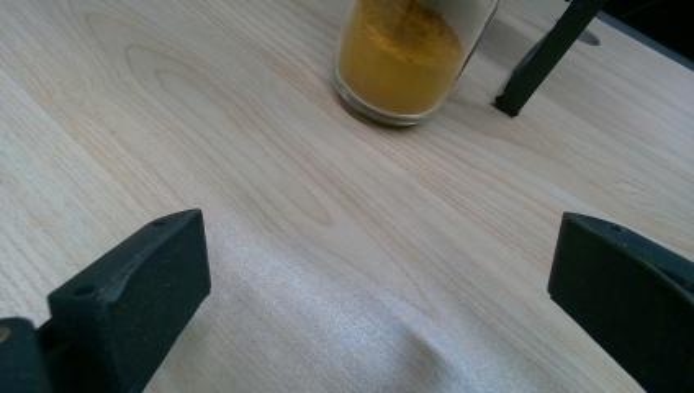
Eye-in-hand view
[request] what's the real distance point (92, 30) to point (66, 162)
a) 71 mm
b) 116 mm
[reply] b
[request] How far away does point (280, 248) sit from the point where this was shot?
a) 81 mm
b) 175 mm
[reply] b
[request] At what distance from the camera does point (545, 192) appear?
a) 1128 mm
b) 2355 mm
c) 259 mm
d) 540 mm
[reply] c
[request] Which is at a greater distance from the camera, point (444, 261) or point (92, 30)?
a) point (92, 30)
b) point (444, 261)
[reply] a
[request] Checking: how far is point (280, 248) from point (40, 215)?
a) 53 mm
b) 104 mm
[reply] b
